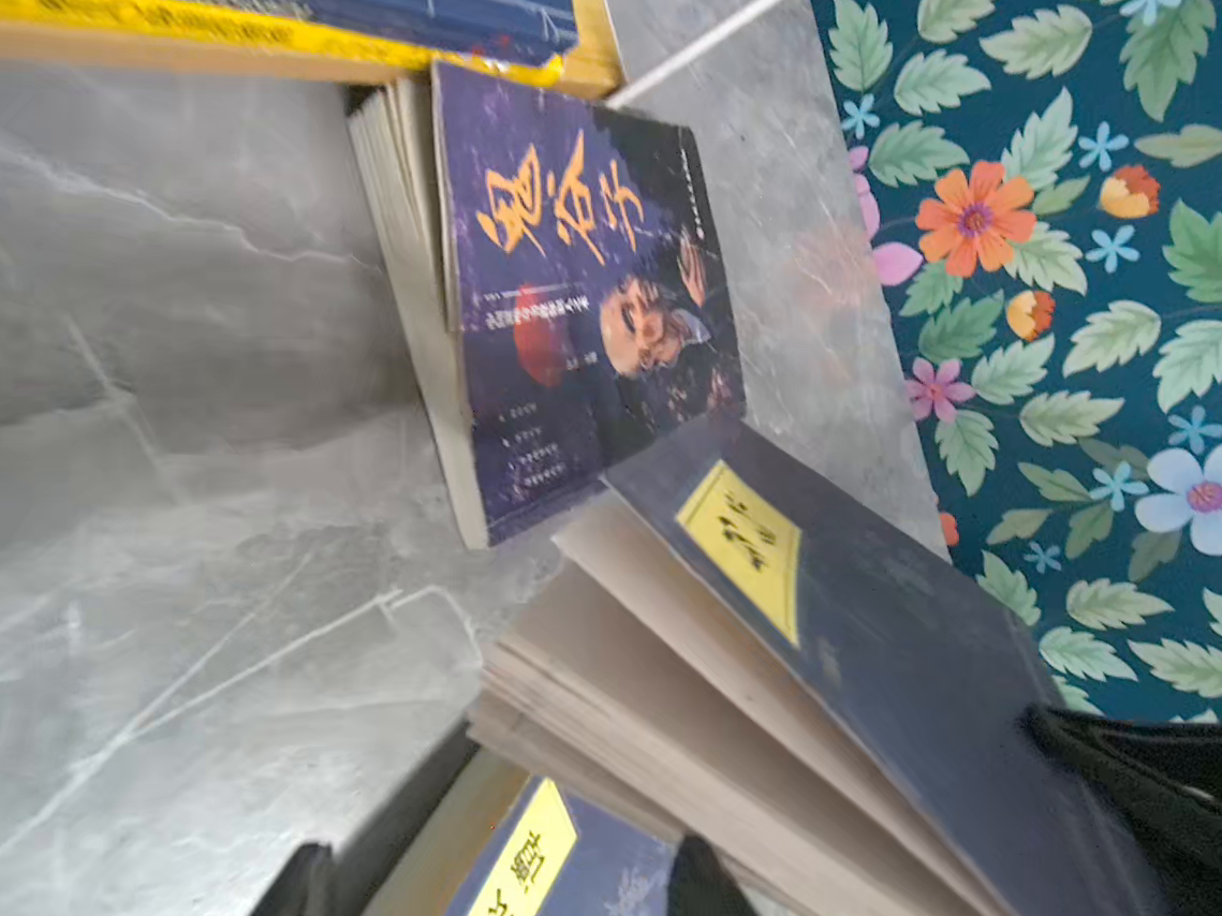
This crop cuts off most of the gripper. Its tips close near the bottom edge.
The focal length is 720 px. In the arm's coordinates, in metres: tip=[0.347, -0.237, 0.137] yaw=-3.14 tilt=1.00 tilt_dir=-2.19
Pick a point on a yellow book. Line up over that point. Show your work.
Yellow book: pixel (143, 8)
Spot straight below the gripper: (168, 800)
Offset right in the image ≈ -0.045 m
Offset up in the image ≈ 0.155 m
Image right, in the arm's axes = (cos(yaw), sin(yaw)) = (cos(-3.14), sin(-3.14)) = (-1.000, -0.002)
Image up, in the arm's axes = (-sin(yaw), cos(yaw)) = (0.002, -1.000)
Move = offset right × image right + offset up × image up = -0.045 × (-1.000, -0.002) + 0.155 × (0.002, -1.000) = (0.045, -0.155) m
Target = tip + move = (0.347, -0.237) + (0.045, -0.155) = (0.392, -0.392) m
Distance to move = √(0.045² + (-0.155)²) = 0.161 m
Lined up before the move (within 0.02 m)? 0.161 ≥ 0.02, so no
